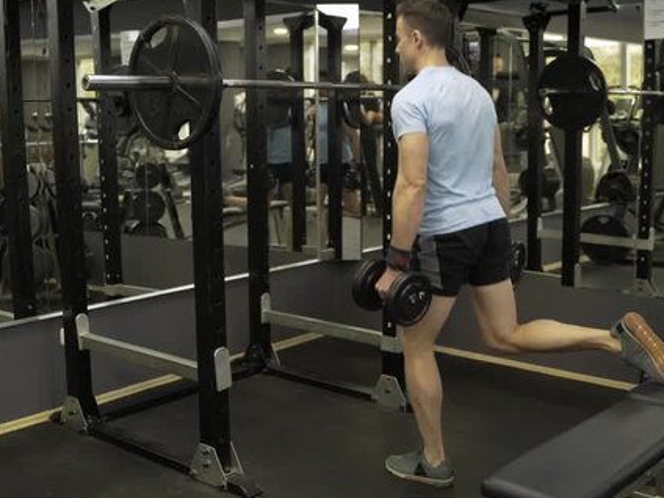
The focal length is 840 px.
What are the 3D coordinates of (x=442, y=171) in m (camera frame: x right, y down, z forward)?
(0.32, -0.23, 2.48)

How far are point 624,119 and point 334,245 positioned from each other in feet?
5.43

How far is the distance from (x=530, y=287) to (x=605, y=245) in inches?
26.9

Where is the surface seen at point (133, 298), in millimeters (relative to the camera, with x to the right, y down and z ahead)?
(-845, 210, 3577)

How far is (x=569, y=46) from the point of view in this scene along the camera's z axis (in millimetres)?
4055

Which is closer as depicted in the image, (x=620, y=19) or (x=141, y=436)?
(x=141, y=436)

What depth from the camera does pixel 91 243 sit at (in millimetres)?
4208

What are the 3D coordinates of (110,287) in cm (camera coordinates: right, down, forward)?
(-106, 18, 401)

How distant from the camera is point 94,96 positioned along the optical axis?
418 centimetres

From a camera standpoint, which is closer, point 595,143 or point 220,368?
point 220,368

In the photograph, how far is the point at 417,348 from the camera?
8.46 feet

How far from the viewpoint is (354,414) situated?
3321mm

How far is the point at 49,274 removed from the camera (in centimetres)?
348

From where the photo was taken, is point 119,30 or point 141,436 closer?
point 141,436

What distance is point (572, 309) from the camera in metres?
3.75

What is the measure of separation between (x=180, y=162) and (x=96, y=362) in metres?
1.76

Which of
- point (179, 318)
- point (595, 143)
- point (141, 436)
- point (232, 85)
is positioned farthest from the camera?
point (595, 143)

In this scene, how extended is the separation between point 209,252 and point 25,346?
1.04 m

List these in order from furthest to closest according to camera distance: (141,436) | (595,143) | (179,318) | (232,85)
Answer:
(595,143) > (179,318) > (141,436) > (232,85)

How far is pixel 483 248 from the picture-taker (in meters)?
2.55

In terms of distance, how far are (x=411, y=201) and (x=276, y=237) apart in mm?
2219

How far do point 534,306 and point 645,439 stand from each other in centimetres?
197

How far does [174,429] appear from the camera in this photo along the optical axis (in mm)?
3174
